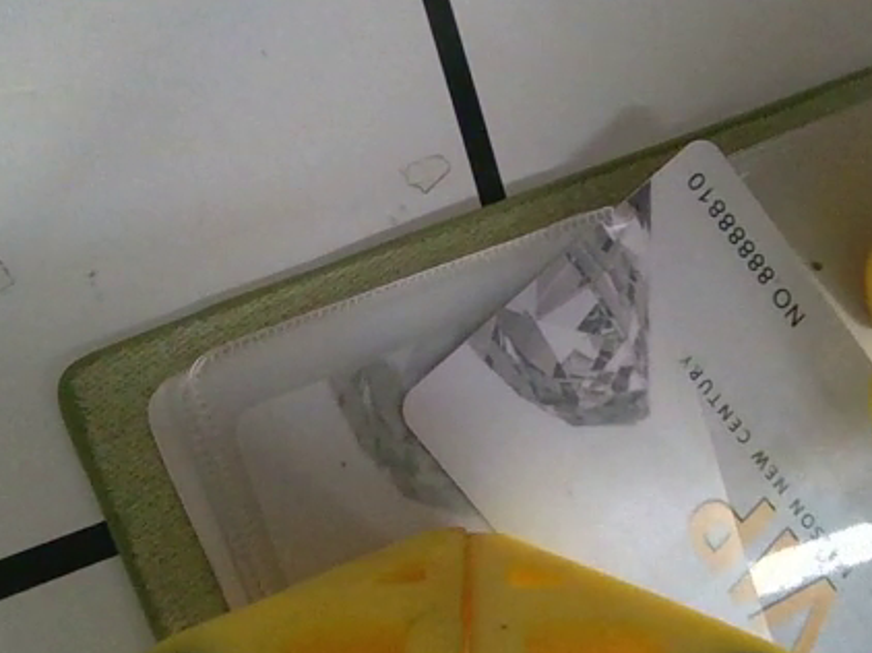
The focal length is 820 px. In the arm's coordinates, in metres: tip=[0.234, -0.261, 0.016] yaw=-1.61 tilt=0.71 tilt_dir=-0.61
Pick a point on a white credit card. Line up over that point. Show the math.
White credit card: pixel (658, 424)
Going straight down, the gripper lands at: (433, 557)
Gap right in the image: about 0.026 m
Gap up in the image: about 0.016 m
Image right, in the arm's axes = (cos(yaw), sin(yaw)) = (cos(-1.61), sin(-1.61)) = (-0.039, -0.999)
Image up, in the arm's axes = (-sin(yaw), cos(yaw)) = (0.999, -0.039)
Move = gap right * image right + gap up * image up = 0.026 * (-0.039, -0.999) + 0.016 * (0.999, -0.039) = (0.015, -0.027) m
New position = tip + move = (0.234, -0.261) + (0.015, -0.027) = (0.249, -0.288) m
Distance to move = sqrt(0.015^2 + (-0.027)^2) = 0.031 m
Lined up before the move (within 0.02 m)? 0.031 >= 0.02, so no
